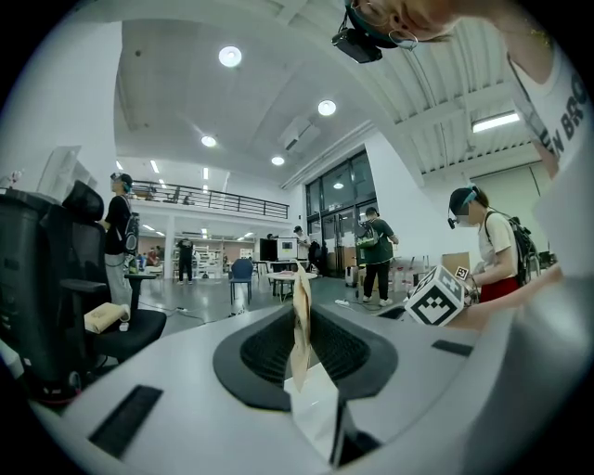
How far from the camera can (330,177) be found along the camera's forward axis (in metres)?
5.447

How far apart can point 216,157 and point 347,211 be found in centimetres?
599.5

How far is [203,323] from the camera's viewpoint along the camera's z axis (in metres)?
1.362

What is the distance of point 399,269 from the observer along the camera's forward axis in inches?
104.95

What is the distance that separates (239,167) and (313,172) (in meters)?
3.374

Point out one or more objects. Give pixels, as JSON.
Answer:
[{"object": "wrapped toothbrush", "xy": [302, 299]}]

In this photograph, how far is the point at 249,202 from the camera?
607.2 cm

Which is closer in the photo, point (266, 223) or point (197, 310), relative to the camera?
point (197, 310)

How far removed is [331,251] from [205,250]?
527.5 cm

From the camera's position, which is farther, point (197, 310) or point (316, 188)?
point (316, 188)

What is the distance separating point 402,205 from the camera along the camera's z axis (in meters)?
2.998

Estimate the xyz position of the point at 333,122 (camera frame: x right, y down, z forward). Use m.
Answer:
(1.206, -3.877, 3.979)

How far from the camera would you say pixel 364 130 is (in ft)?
11.571

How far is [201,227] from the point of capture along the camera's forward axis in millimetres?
5518

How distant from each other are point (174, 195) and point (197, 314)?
5231 mm

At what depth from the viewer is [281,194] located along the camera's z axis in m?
7.127

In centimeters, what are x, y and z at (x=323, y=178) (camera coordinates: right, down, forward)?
(108.2, -247.7, 579.4)

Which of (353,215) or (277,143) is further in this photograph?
(277,143)
